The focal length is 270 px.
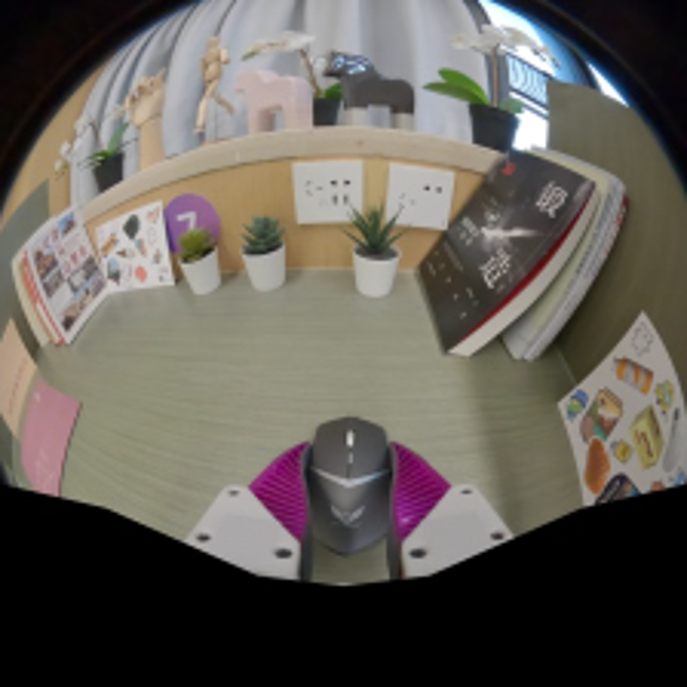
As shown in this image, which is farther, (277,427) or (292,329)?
(292,329)

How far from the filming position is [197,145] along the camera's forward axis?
1.588ft

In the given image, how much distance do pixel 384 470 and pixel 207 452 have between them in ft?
0.518

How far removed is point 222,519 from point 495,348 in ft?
1.005

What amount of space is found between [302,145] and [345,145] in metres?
0.054

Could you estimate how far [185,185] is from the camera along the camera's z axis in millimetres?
291

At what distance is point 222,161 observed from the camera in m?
0.272

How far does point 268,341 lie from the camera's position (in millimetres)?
287

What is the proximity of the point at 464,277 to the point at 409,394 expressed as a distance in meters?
0.146

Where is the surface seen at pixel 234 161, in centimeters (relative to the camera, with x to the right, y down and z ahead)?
(-14.6, -24.3, 27.5)

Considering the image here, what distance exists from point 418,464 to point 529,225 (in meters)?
0.235

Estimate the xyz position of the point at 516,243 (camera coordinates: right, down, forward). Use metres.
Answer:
(0.167, -0.095, 0.206)

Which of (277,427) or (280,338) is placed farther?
(280,338)

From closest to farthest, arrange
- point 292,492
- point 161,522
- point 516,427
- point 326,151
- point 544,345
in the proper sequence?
1. point 292,492
2. point 161,522
3. point 516,427
4. point 544,345
5. point 326,151

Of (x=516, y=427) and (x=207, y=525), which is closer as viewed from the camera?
(x=207, y=525)

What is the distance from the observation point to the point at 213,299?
0.350 meters

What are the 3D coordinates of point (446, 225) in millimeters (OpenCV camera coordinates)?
(143, -164, 331)

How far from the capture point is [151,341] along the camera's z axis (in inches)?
11.37

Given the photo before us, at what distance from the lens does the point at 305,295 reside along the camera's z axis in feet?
1.138

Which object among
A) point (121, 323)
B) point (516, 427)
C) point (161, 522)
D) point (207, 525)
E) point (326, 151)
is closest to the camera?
point (207, 525)

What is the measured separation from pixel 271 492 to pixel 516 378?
0.265m

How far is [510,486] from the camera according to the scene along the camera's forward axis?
16.5 centimetres

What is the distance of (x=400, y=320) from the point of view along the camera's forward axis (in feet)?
1.020
